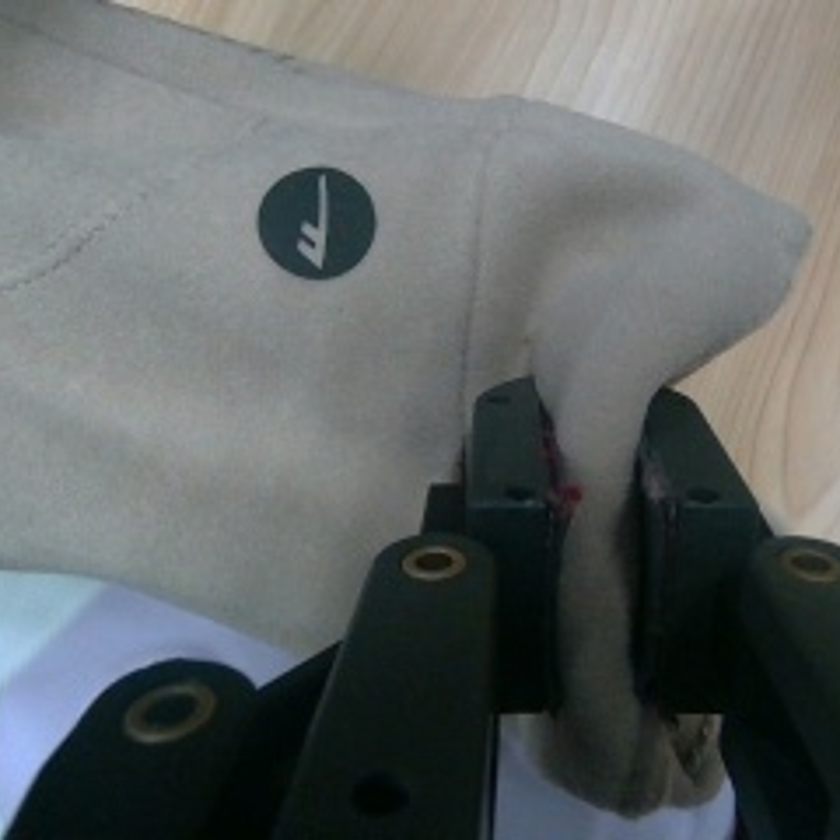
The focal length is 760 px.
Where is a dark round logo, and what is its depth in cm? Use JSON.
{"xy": [313, 218], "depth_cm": 12.7}
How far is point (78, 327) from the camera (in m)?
0.121
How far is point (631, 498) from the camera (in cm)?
9.3
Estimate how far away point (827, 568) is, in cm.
7.1
